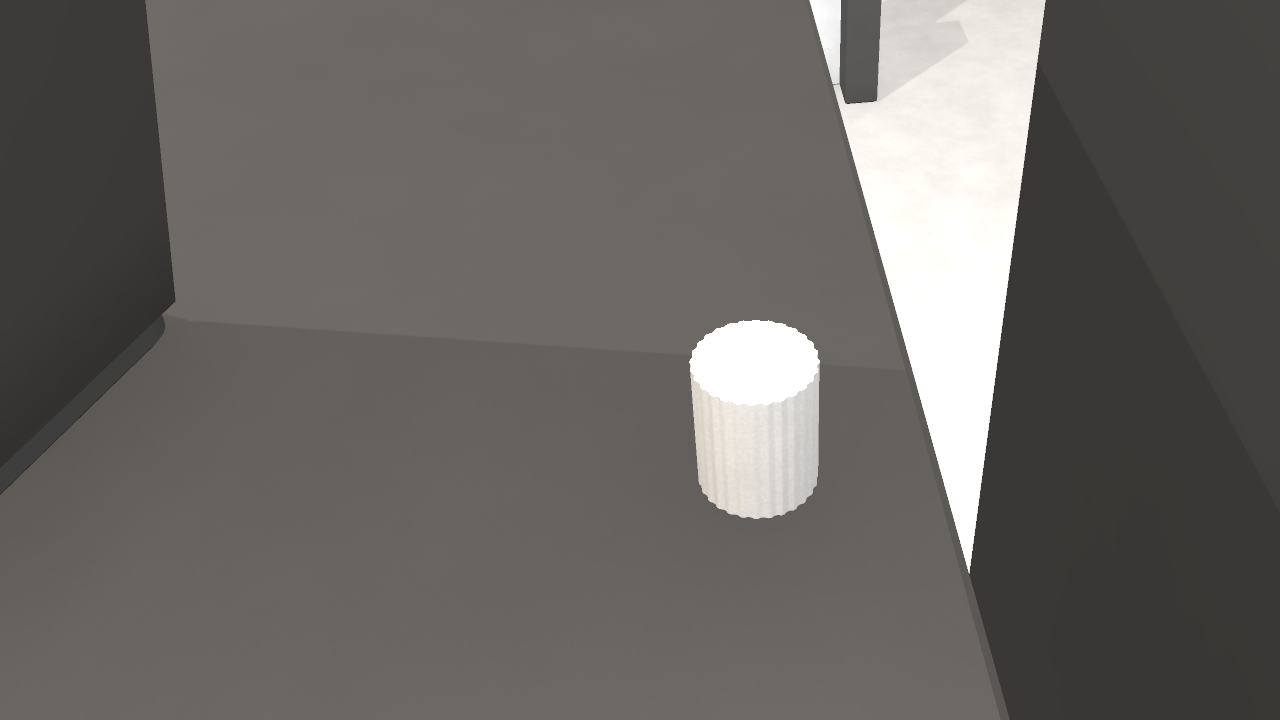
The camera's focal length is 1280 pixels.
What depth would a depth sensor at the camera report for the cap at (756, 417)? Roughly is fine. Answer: 233 millimetres.
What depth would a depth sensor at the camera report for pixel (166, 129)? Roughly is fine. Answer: 388 millimetres.
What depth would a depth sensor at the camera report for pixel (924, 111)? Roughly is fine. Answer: 2018 millimetres.
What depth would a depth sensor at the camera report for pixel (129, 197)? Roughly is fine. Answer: 271 millimetres.
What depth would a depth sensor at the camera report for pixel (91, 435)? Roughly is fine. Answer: 286 millimetres.
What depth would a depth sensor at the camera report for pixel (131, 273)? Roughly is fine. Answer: 284 millimetres.
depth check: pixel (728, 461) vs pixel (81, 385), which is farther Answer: Pixel (81, 385).
